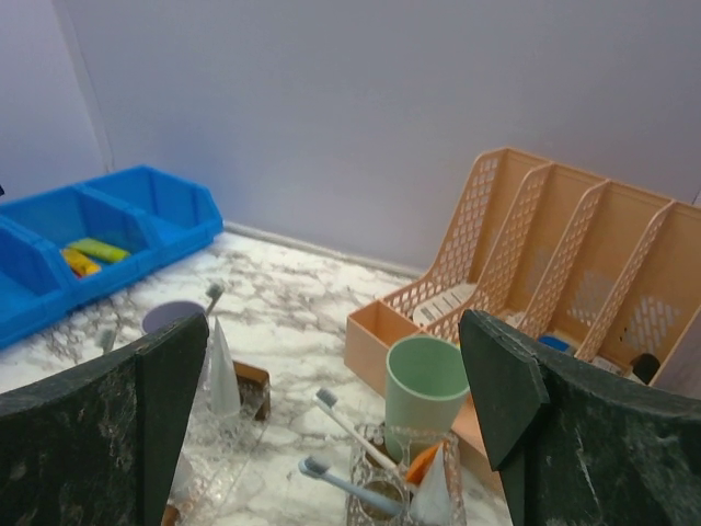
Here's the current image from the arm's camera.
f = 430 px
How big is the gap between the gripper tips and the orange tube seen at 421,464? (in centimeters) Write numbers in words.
Twenty-three centimetres.

